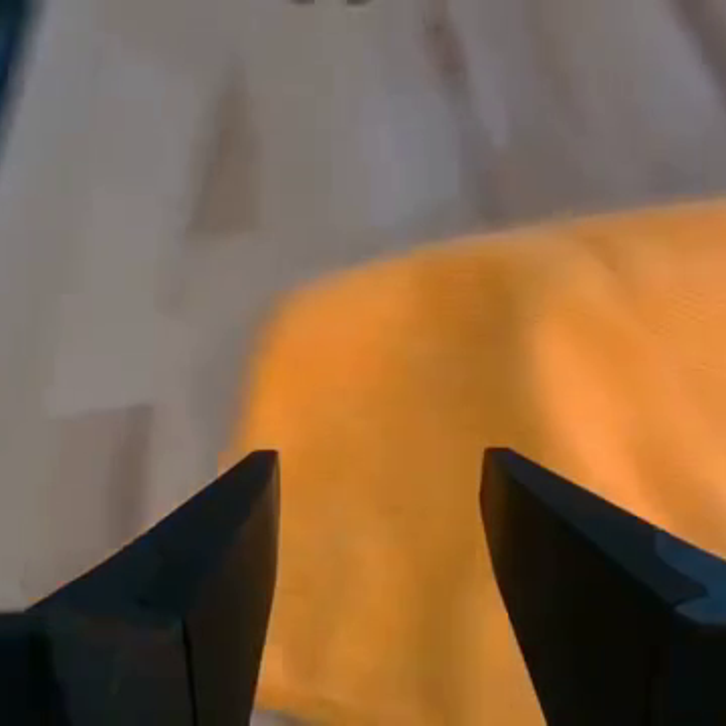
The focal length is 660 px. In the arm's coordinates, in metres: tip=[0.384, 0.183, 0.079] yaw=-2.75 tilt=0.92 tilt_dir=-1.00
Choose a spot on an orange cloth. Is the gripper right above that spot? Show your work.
Orange cloth: at (698, 349)
Where the gripper would land: (433, 588)
Gap right in the picture ≈ 0.081 m
Gap up in the picture ≈ 0.061 m
Picture right, in the arm's axes = (cos(yaw), sin(yaw)) = (cos(-2.75), sin(-2.75)) = (-0.924, -0.382)
Picture up, in the arm's axes = (-sin(yaw), cos(yaw)) = (0.382, -0.924)
Move = gap right × picture right + gap up × picture up = 0.081 × (-0.924, -0.382) + 0.061 × (0.382, -0.924) = (-0.052, -0.087) m
Goal = tip + move = (0.384, 0.183) + (-0.052, -0.087) = (0.332, 0.096) m
Length of the move = √((-0.052)² + (-0.087)²) = 0.101 m
Lined up (within 0.02 m)? 0.101 ≥ 0.02, so no
